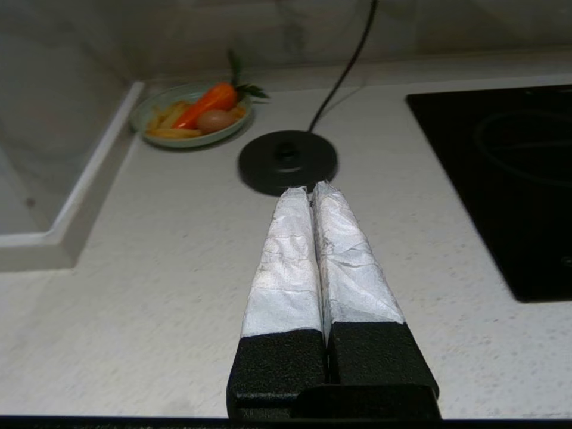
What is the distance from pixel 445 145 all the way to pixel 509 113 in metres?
0.148

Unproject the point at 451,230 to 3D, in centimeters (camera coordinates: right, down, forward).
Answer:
(18.7, 1.8, 44.2)

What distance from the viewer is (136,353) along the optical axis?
0.343 metres

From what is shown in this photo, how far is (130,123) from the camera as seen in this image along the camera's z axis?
604mm

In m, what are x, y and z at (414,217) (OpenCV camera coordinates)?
(0.151, 0.003, 0.460)

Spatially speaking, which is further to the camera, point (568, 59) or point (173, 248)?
point (568, 59)

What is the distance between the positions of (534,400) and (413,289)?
0.128 m

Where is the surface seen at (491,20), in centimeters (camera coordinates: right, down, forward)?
(34.8, -32.8, 66.5)

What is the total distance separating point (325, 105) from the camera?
0.640 m

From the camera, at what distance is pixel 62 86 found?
17.91 inches

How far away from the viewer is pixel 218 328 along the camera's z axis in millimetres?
361

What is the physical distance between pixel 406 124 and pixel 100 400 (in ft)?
1.773

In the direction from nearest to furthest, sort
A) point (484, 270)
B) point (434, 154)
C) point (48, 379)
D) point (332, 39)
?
point (48, 379), point (484, 270), point (434, 154), point (332, 39)

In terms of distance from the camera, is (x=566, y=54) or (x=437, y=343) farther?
(x=566, y=54)

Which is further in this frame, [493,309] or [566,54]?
[566,54]

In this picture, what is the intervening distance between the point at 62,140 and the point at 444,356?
0.465 meters

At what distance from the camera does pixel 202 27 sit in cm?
65.1

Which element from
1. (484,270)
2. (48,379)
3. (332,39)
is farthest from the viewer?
(332,39)

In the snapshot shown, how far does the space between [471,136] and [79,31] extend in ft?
1.844

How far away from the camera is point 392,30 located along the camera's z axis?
668mm

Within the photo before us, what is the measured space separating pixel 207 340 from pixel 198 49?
52.3 centimetres

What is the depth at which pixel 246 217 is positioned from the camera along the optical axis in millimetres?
468

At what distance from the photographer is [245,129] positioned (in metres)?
0.623
